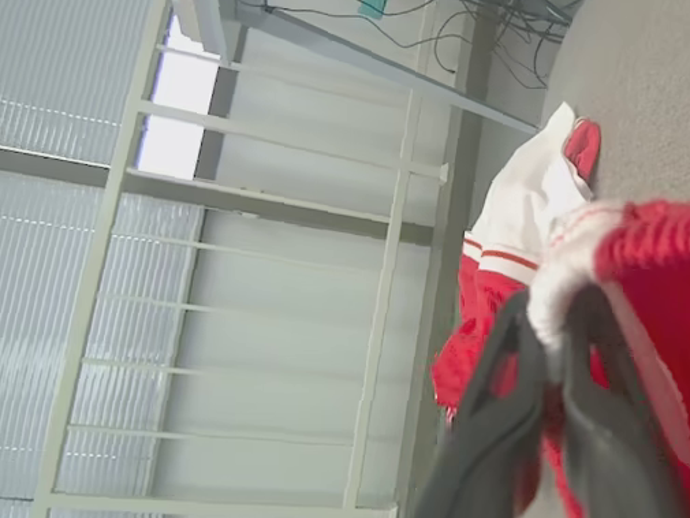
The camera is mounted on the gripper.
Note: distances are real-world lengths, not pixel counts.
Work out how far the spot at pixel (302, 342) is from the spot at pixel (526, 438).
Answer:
approximately 2018mm
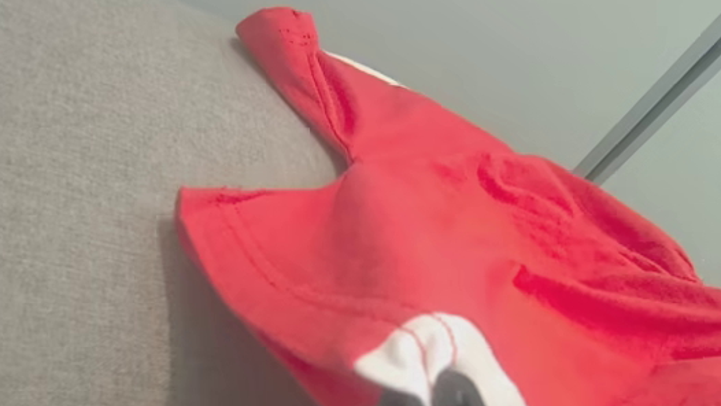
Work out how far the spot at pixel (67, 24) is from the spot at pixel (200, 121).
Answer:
approximately 64mm
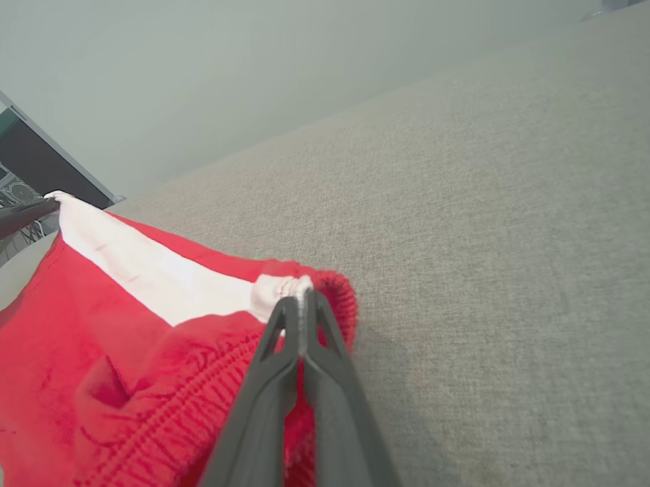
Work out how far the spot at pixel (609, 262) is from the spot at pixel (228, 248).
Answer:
approximately 192mm
